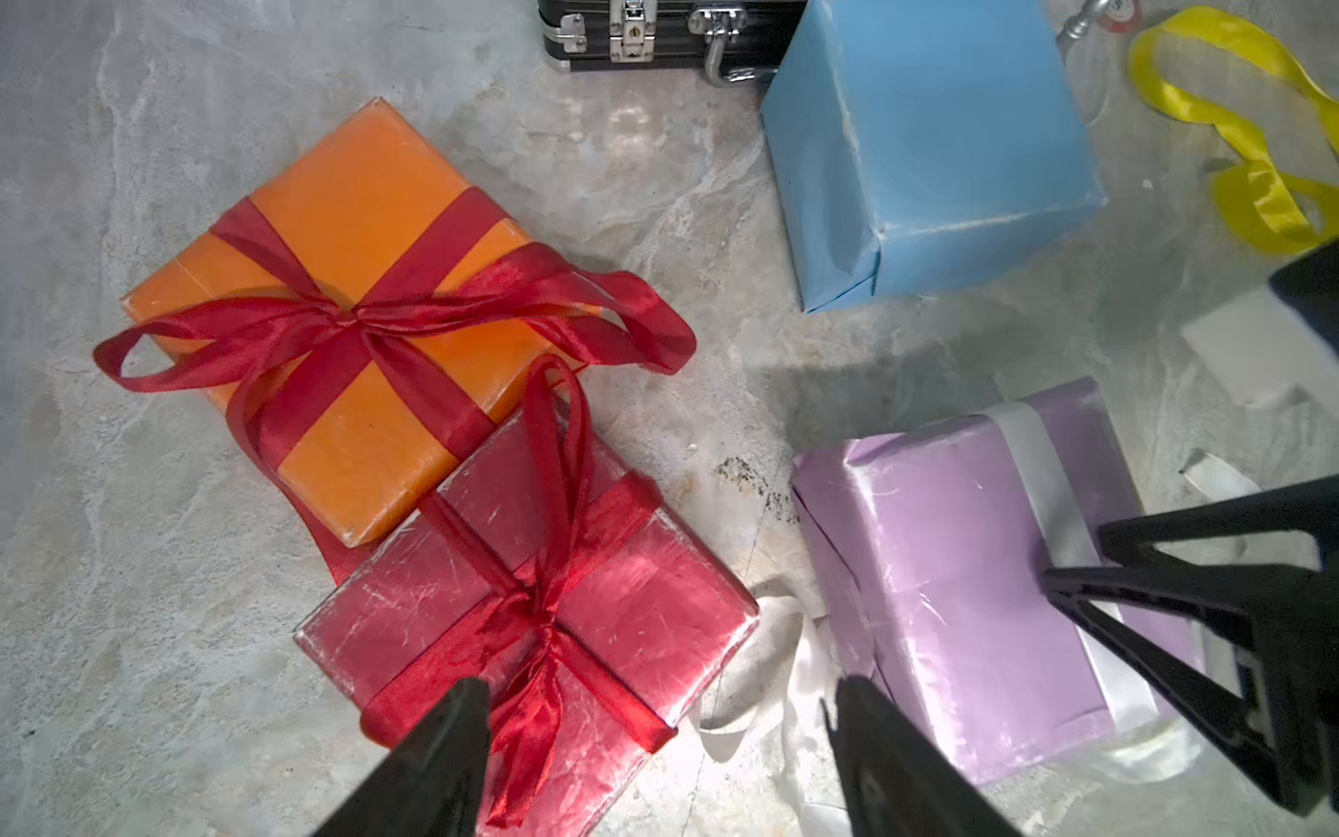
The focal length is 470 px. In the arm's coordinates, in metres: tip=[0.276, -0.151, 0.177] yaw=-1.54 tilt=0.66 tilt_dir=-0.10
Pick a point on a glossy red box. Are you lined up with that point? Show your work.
Glossy red box: at (636, 629)
Spot straight below the gripper: (636, 607)
Error right in the image: about 0.000 m
Error up in the image: about -0.008 m
Image right, in the arm's axes = (cos(yaw), sin(yaw)) = (cos(-1.54), sin(-1.54)) = (0.031, -1.000)
Image up, in the arm's axes = (-sin(yaw), cos(yaw)) = (1.000, 0.031)
Move = error right * image right + error up * image up = 0.000 * (0.031, -1.000) + (-0.008) * (1.000, 0.031) = (-0.008, 0.000) m
New position = tip + move = (0.276, -0.151) + (-0.008, 0.000) = (0.268, -0.151) m
Length of the move = sqrt((-0.008)^2 + 0.000^2) = 0.008 m
Lined up (within 0.02 m)? 0.008 < 0.02, so yes
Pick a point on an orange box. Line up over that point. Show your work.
Orange box: at (378, 172)
Spot straight below the gripper: (636, 607)
Error right in the image: about -0.114 m
Error up in the image: about 0.172 m
Image right, in the arm's axes = (cos(yaw), sin(yaw)) = (cos(-1.54), sin(-1.54)) = (0.031, -1.000)
Image up, in the arm's axes = (-sin(yaw), cos(yaw)) = (1.000, 0.031)
Move = error right * image right + error up * image up = -0.114 * (0.031, -1.000) + 0.172 * (1.000, 0.031) = (0.168, 0.119) m
New position = tip + move = (0.276, -0.151) + (0.168, 0.119) = (0.444, -0.032) m
Length of the move = sqrt(0.168^2 + 0.119^2) = 0.206 m
Lined up before moving (within 0.02 m)? 0.206 >= 0.02, so no
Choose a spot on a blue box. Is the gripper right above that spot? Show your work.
Blue box: at (929, 144)
Spot straight below the gripper: (636, 607)
Error right in the image: about 0.141 m
Error up in the image: about 0.203 m
Image right, in the arm's axes = (cos(yaw), sin(yaw)) = (cos(-1.54), sin(-1.54)) = (0.031, -1.000)
Image up, in the arm's axes = (-sin(yaw), cos(yaw)) = (1.000, 0.031)
Move = error right * image right + error up * image up = 0.141 * (0.031, -1.000) + 0.203 * (1.000, 0.031) = (0.207, -0.135) m
New position = tip + move = (0.276, -0.151) + (0.207, -0.135) = (0.483, -0.286) m
Length of the move = sqrt(0.207^2 + (-0.135)^2) = 0.247 m
Lined up (within 0.02 m)? 0.247 >= 0.02, so no
